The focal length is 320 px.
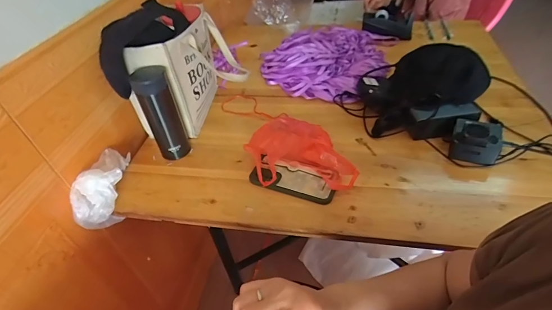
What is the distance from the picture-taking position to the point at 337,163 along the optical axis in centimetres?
58.0

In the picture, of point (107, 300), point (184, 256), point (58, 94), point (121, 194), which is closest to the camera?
point (58, 94)

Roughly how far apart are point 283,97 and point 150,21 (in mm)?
352

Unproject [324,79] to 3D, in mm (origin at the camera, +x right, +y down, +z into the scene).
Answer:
(121, -190, 811)

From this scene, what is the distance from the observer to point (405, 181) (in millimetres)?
596

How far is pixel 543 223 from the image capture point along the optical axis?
26.2 centimetres

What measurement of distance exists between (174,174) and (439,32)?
898 millimetres

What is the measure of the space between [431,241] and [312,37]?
0.617 m

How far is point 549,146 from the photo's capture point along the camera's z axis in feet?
1.889

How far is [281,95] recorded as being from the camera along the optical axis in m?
0.847

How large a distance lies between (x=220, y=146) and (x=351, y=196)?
312mm

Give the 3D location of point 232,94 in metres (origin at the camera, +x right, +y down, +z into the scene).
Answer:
(-0.119, -0.165, 0.879)

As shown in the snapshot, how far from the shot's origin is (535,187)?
1.887 ft

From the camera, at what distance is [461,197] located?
561 mm

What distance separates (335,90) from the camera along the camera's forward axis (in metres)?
0.800

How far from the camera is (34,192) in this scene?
0.529 metres

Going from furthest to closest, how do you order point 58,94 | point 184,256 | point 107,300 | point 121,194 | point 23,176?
point 184,256 → point 107,300 → point 121,194 → point 58,94 → point 23,176

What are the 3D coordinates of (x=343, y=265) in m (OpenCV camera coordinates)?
(0.258, 0.423, 1.228)

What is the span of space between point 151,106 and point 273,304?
0.457 meters

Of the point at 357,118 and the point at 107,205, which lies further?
the point at 357,118

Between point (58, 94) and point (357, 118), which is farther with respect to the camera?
point (357, 118)

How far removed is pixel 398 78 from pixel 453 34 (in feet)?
1.391

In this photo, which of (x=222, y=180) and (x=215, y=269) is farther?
(x=215, y=269)
